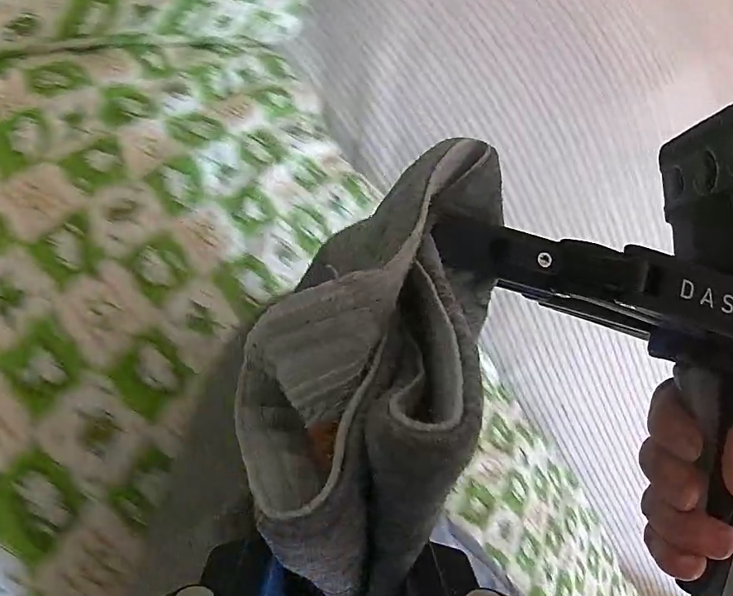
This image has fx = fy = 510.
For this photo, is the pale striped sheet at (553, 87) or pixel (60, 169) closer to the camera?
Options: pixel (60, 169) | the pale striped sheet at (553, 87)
pixel (60, 169)

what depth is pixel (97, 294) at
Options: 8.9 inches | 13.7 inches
8.9 inches

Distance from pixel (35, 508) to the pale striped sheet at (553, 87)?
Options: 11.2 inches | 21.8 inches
21.8 inches

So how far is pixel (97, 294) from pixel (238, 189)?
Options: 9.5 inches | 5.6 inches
5.6 inches

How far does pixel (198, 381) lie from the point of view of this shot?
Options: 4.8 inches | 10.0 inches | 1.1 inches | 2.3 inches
10.0 inches

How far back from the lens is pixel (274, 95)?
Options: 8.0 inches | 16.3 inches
16.3 inches

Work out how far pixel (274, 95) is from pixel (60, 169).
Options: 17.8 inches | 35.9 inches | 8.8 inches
8.8 inches

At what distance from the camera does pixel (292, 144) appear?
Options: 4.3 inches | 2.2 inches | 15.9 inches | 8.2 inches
15.9 inches

